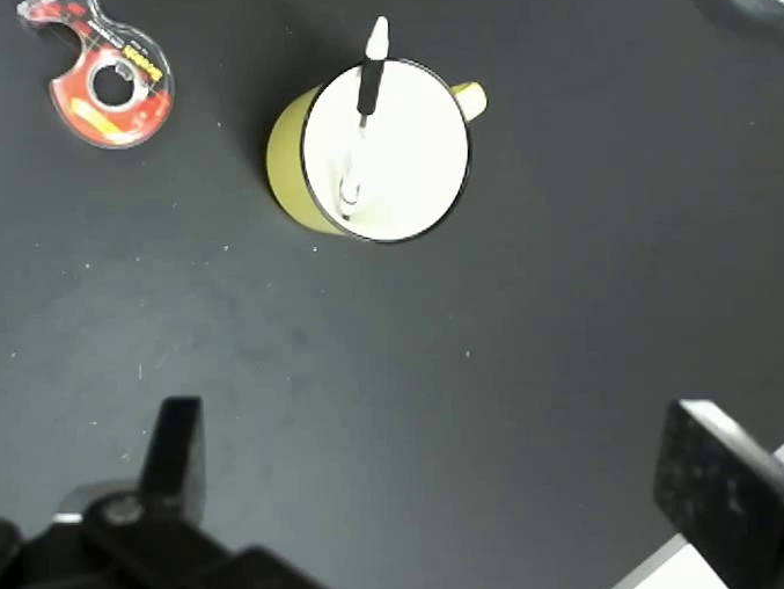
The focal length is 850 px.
<question>depth of the red tape dispenser
Report lengths in centimetres. Answer in a sentence.</question>
<answer>In camera coordinates, the red tape dispenser has a depth of 46.2 centimetres.</answer>
<question>Estimate the true distance between the mug at (404, 155) and the red tape dispenser at (121, 51). Report lengths in centimetres. Answer in a sentence.</question>
<answer>The distance from the mug at (404, 155) to the red tape dispenser at (121, 51) is 16.4 centimetres.</answer>
<question>Is the mug small enough across to fit a 20 centimetres opening?</question>
<answer>yes</answer>
